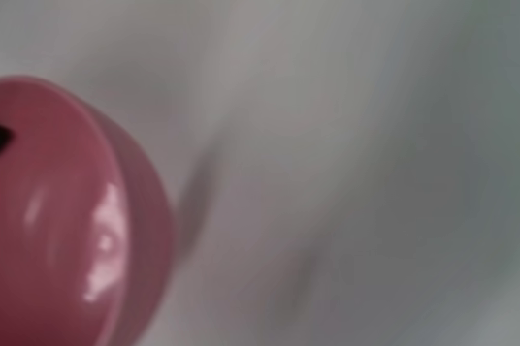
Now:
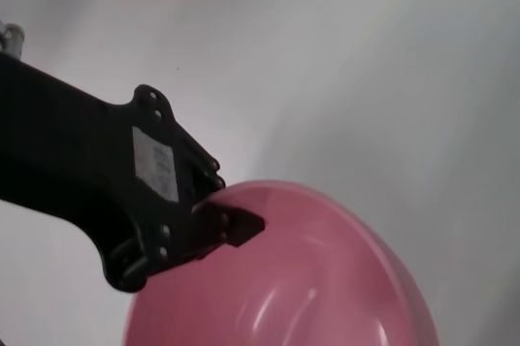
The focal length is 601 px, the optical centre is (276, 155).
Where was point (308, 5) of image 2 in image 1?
out of view
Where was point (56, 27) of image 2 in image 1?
out of view
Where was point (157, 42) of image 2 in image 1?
out of view
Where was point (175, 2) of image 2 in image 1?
out of view
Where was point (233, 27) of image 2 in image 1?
out of view
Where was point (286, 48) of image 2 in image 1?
out of view
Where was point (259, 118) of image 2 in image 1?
out of view
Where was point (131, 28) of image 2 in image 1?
out of view
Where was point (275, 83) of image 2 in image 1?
out of view
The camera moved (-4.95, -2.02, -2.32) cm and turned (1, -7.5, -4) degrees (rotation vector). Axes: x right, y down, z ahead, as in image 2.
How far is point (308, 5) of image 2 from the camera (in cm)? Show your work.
Match in image 1: out of view, so can't triangulate
Estimated depth ~ 13.9 cm
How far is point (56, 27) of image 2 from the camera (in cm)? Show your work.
Match in image 1: out of view, so can't triangulate
Estimated depth ~ 17.5 cm
